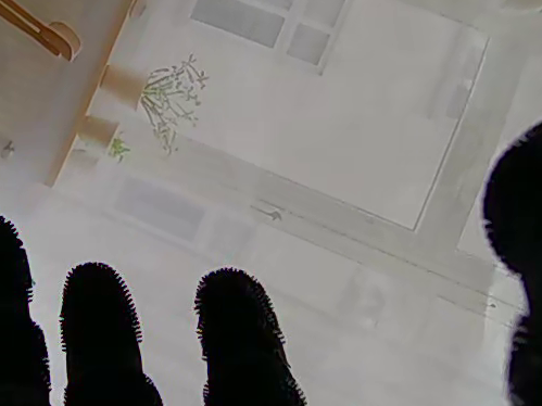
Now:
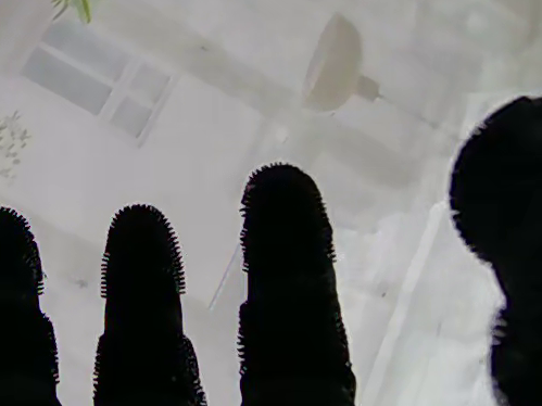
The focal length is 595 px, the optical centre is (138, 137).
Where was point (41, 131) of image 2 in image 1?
[219, 71]
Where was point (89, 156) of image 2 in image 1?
[269, 90]
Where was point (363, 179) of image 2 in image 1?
out of view
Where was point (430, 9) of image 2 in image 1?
out of view
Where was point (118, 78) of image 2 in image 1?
[291, 7]
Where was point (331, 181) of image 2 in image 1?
out of view
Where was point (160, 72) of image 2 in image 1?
out of view
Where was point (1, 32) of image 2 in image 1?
out of view
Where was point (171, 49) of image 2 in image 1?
out of view
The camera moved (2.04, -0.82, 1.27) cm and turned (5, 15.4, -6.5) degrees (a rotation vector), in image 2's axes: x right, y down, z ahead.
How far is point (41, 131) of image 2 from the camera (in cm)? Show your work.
In image 1: (219, 71)
Lens distortion: small
Without the rotation = (219, 71) rotated by (-5, -15.4, 6.5) degrees = (62, 124)
Disparity in x = 62 - 41 = 21 px
Pixels from centre = 62 - 138 = -76 px
Depth = (focal length * move right - pixels from centre * move ahead) / disparity = (595 * 2.04 - (-76) * 1.27) / 21 = (1213.8 - (-96.52)) / 21 = 1310.32 / 21 = 62.4 cm
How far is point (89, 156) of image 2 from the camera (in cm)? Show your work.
In image 1: (269, 90)
Lens distortion: small
Without the rotation = (269, 90) rotated by (-5, -15.4, 6.5) degrees = (109, 148)
Disparity in x = 109 - 89 = 20 px
Pixels from centre = 109 - 138 = -29 px
Depth = (focal length * move right - pixels from centre * move ahead) / disparity = (595 * 2.04 - (-29) * 1.27) / 20 = (1213.8 - (-36.83)) / 20 = 1250.63 / 20 = 62.5 cm
